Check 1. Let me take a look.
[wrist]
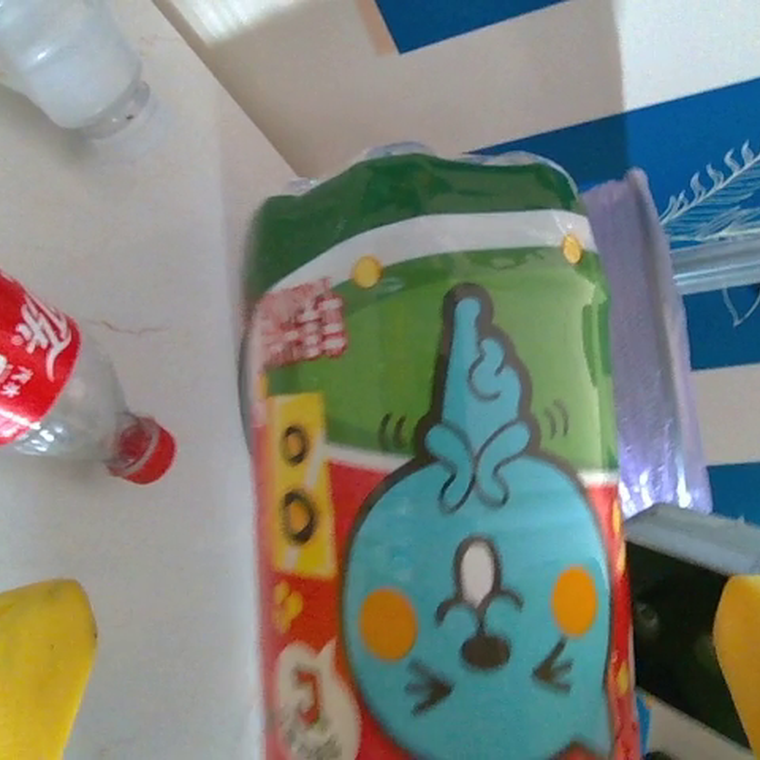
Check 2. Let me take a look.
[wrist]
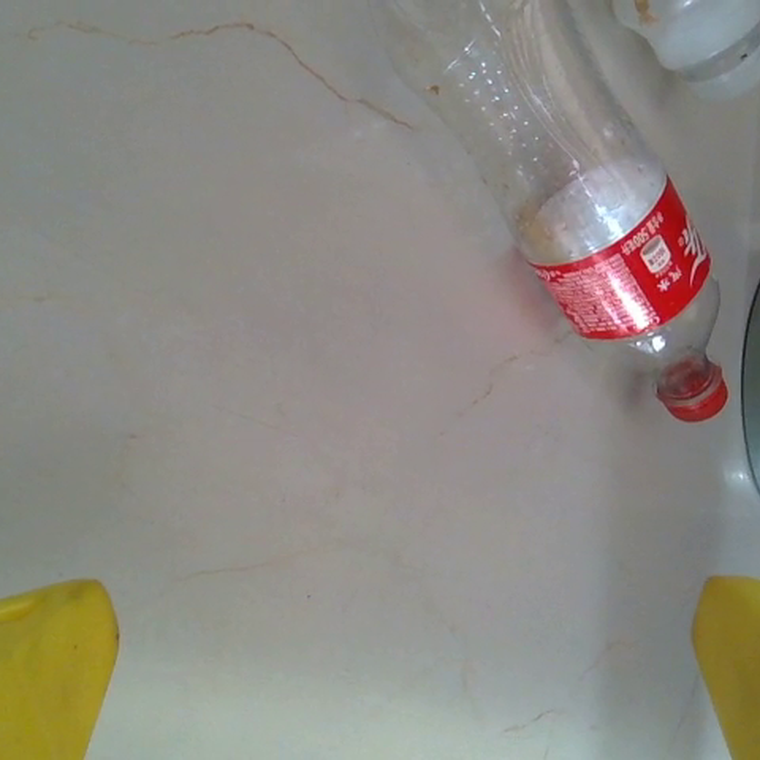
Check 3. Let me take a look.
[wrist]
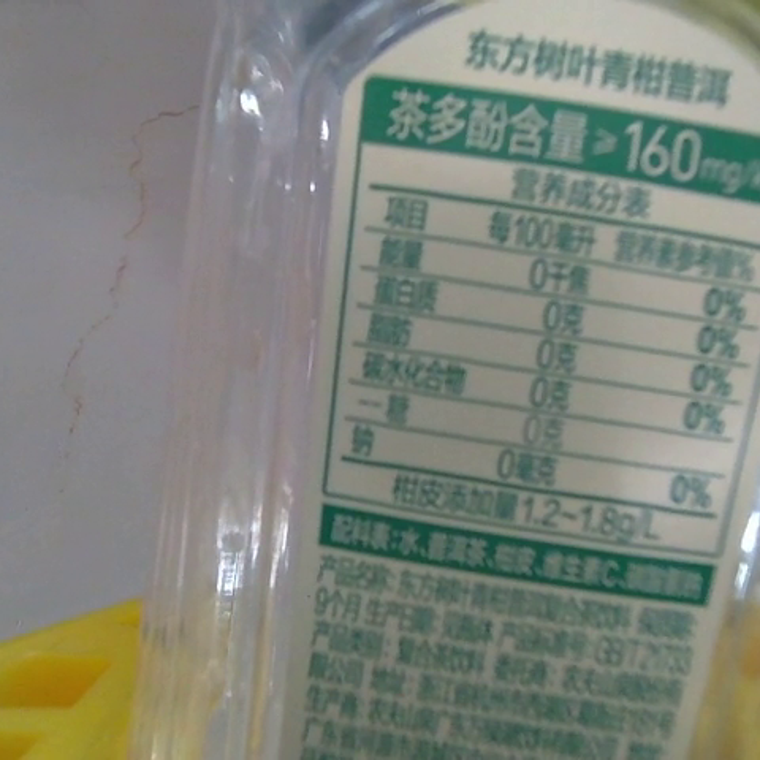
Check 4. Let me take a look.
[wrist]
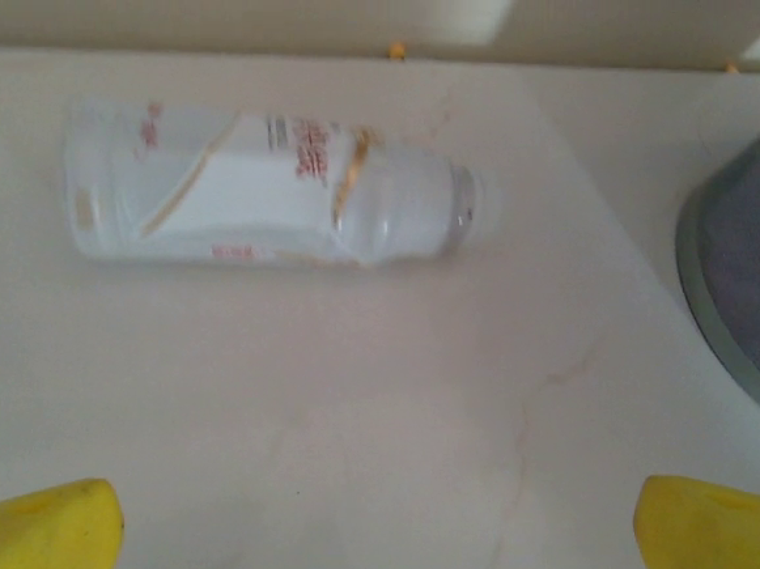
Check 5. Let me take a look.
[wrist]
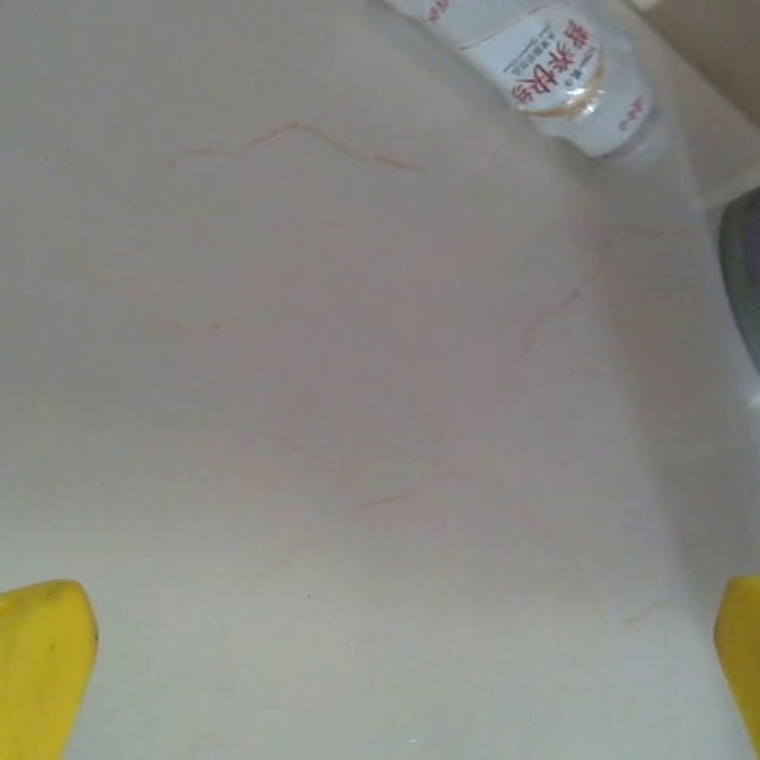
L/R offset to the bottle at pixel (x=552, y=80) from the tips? right: 0.081 m
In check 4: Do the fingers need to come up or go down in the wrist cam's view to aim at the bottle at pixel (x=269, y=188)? up
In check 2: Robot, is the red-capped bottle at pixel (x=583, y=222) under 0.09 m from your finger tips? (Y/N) N
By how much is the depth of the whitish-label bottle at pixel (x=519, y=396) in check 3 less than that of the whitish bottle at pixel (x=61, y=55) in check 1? 0.211 m
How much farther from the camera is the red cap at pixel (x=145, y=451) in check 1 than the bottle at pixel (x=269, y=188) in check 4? 0.075 m
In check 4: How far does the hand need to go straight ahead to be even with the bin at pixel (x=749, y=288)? approx. 0.204 m
